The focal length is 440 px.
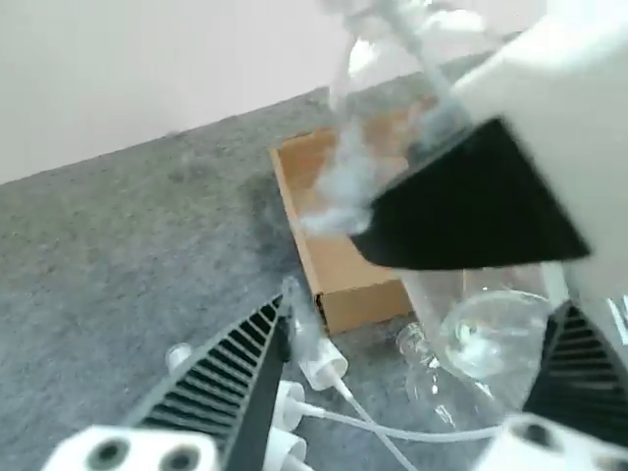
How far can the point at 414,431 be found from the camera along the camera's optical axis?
23.1 centimetres

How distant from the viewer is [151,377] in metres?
0.27

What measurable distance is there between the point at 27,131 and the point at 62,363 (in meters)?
0.26

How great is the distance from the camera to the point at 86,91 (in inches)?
16.29

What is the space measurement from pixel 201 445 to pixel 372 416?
0.18 meters

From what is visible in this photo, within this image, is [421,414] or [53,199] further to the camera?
[53,199]

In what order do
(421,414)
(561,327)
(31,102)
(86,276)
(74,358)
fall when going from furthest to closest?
(31,102)
(86,276)
(74,358)
(421,414)
(561,327)

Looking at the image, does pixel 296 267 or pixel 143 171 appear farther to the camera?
pixel 143 171

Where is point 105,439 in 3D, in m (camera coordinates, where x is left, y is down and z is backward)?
(0.034, 0.034, -0.073)

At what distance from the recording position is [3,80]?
0.39 m

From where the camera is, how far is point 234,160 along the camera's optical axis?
0.41 meters

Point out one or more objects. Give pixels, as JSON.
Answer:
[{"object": "uncapped clear bottle", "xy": [471, 334]}, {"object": "box", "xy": [334, 255]}]

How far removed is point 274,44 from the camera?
0.42m

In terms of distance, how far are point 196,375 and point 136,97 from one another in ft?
1.31

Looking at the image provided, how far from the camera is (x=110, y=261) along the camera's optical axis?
13.40 inches

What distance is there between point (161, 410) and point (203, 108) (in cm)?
40.8

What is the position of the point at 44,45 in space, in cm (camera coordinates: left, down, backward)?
(23.1, -16.3, -38.0)

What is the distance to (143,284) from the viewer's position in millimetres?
319
